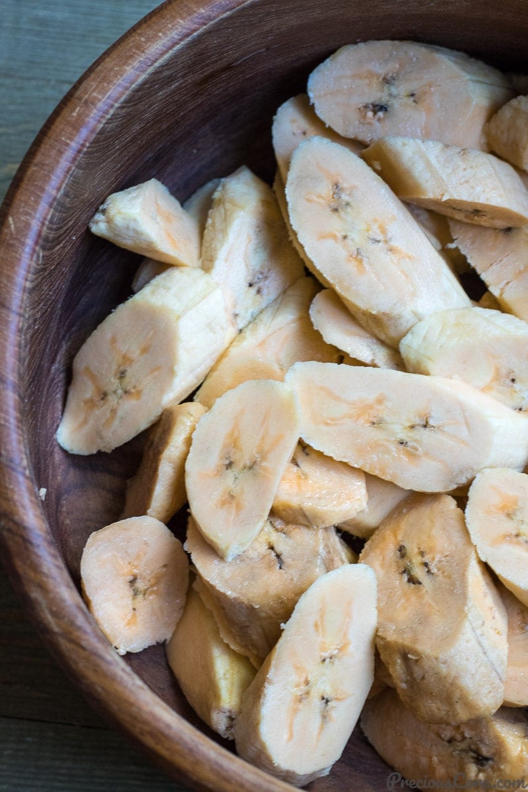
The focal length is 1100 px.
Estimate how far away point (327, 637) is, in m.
0.275
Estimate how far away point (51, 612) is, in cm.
24.8
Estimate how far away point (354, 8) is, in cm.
29.7
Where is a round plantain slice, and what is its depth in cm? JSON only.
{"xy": [406, 92], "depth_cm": 31.1}
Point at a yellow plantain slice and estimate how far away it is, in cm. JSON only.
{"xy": [437, 612], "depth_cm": 27.6}
